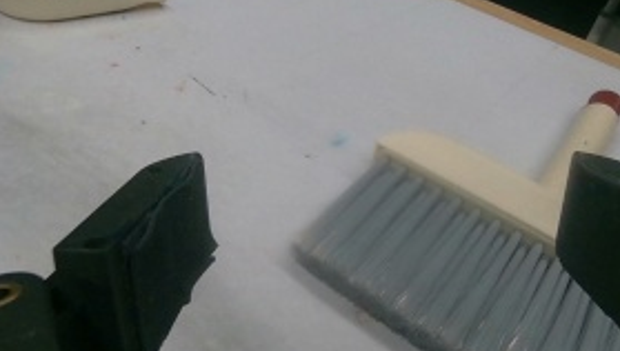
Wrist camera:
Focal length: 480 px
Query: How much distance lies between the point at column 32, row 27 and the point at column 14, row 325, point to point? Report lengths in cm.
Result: approx 30.0 cm
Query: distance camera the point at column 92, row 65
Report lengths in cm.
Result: Maybe 28.2 cm.
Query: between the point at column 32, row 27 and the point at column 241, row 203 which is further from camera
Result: The point at column 32, row 27 is farther.
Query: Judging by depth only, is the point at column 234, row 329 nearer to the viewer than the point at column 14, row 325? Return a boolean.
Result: False
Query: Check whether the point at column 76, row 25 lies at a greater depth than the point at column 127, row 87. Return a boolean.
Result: True
